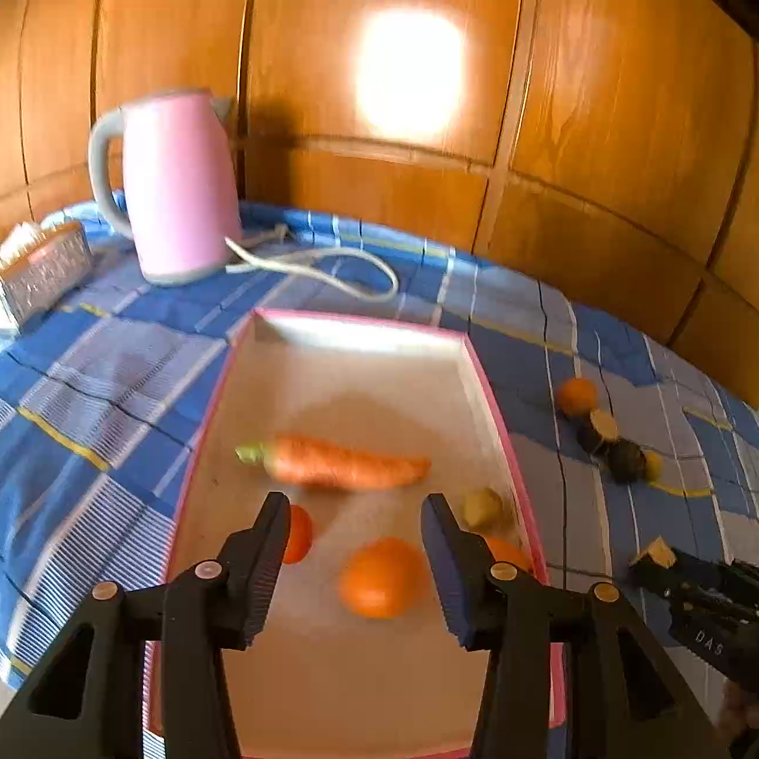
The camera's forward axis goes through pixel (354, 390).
Q1. camera frame is x right, y down, z forward. where is the pink kettle, in cm?
A1. (-19.3, -24.5, 31.0)

Q2. in camera coordinates (x right, y down, z forward), what is the position of the carrot? use cm.
A2. (-3.3, 2.9, 19.2)

